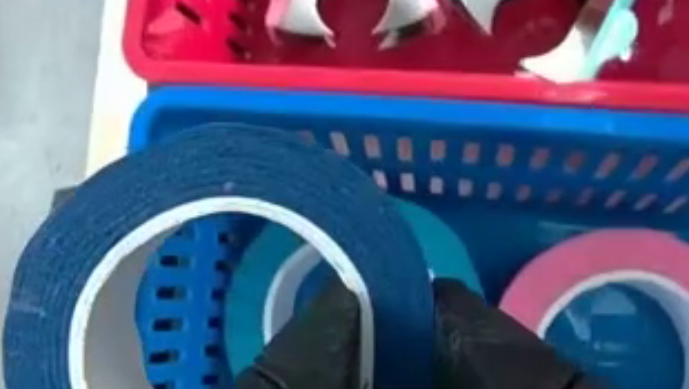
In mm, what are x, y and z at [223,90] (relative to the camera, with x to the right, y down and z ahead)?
(-24, -21, 144)

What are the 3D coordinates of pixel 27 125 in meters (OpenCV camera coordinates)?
(-0.490, -0.106, 1.099)

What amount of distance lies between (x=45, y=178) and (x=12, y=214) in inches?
2.96

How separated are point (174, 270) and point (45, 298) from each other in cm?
5.6

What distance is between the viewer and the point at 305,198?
98mm

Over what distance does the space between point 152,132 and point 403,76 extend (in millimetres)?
52

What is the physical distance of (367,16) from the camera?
0.188 metres

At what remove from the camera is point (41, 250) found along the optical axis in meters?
0.100

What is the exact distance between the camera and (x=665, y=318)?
16.9cm

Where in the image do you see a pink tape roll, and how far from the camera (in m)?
(636, 327), 0.172 m

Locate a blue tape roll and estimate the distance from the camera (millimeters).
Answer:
(214, 316), 170 millimeters

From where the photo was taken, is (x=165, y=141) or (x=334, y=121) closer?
(x=165, y=141)

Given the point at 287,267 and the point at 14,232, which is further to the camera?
the point at 14,232

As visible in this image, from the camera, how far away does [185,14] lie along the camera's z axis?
16.9cm

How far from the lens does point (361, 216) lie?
0.098m

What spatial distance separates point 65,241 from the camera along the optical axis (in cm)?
10.0

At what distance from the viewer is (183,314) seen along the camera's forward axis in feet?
0.518

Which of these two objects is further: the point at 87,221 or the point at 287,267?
the point at 287,267

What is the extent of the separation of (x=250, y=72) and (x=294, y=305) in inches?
2.32
